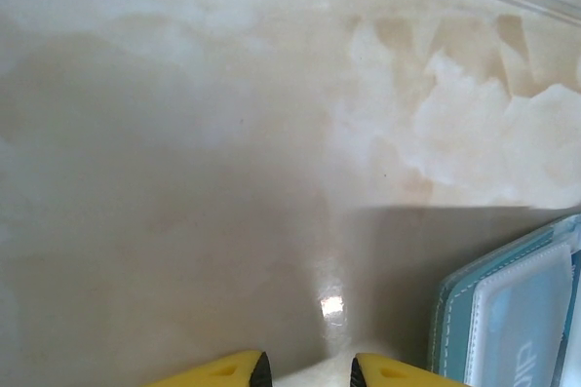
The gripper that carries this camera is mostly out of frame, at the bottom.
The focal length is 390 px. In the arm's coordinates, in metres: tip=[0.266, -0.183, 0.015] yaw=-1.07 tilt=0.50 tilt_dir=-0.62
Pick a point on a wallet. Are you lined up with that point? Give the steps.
Wallet: at (527, 327)
Going straight down, the gripper lands at: (301, 362)
Error right in the image ≈ 0.061 m
Error up in the image ≈ 0.004 m
Image right, in the arm's axes = (cos(yaw), sin(yaw)) = (cos(-1.07), sin(-1.07)) = (0.480, -0.877)
Image up, in the arm's axes = (-sin(yaw), cos(yaw)) = (0.877, 0.480)
Move = error right × image right + error up × image up = 0.061 × (0.480, -0.877) + 0.004 × (0.877, 0.480) = (0.033, -0.052) m
New position = tip + move = (0.266, -0.183) + (0.033, -0.052) = (0.299, -0.235) m
Length of the move = √(0.033² + (-0.052)²) = 0.062 m
Lined up (within 0.02 m)? 0.062 ≥ 0.02, so no
